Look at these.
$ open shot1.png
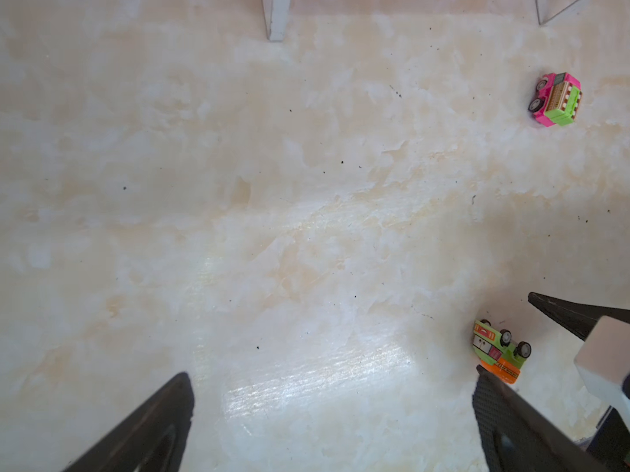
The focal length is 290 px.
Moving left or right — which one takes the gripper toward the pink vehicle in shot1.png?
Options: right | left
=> right
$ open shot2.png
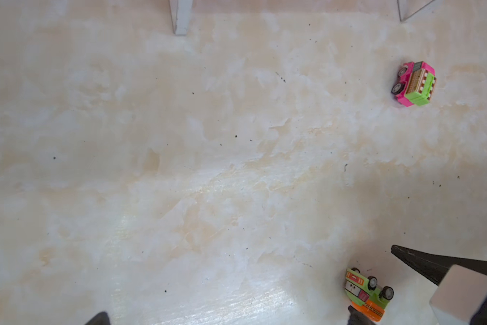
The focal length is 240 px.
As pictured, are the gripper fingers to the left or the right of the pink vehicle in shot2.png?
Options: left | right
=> left
